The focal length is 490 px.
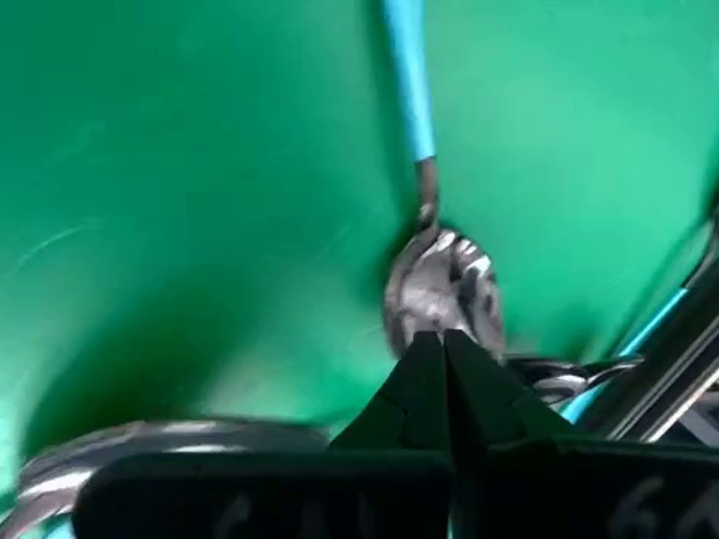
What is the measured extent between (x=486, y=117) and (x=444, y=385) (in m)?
0.072

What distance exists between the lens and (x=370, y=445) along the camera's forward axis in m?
0.060

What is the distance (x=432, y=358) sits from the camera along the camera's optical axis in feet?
0.290

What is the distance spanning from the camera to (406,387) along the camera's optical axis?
7.7cm

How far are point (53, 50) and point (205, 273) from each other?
2.03 inches

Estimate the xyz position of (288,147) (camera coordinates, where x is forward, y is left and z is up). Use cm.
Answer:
(10.1, 1.5, 2.5)

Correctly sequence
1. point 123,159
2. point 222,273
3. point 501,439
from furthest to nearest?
point 222,273
point 123,159
point 501,439

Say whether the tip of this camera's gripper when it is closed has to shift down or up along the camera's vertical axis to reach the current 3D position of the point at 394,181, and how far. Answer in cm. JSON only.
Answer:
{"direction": "up", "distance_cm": 4.0}

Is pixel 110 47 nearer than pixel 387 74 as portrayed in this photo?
Yes

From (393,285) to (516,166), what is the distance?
48 millimetres

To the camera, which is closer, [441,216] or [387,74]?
[387,74]

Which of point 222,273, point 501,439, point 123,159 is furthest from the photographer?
point 222,273

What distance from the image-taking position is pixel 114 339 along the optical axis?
0.111m

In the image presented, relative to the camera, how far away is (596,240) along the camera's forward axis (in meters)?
0.177

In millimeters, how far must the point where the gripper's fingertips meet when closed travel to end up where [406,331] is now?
28

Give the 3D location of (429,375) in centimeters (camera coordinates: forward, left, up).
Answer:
(8.1, -1.2, -1.8)

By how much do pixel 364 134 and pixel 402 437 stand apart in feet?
0.223

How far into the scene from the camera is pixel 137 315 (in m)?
0.110

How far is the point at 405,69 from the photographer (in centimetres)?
9.7

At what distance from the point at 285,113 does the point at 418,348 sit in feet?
0.174

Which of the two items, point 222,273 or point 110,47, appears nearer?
point 110,47

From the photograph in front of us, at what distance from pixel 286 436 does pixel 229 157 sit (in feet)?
0.281

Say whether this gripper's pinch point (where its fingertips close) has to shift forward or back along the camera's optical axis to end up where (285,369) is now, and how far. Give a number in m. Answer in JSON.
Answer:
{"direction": "forward", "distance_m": 0.034}

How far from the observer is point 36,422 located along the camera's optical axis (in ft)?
0.376

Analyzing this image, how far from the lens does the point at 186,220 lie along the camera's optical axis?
101 millimetres

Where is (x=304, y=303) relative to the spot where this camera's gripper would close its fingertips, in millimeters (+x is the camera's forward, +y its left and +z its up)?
(22, 30, 10)

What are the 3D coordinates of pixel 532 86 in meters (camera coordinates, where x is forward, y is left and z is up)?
(0.121, -0.044, 0.046)
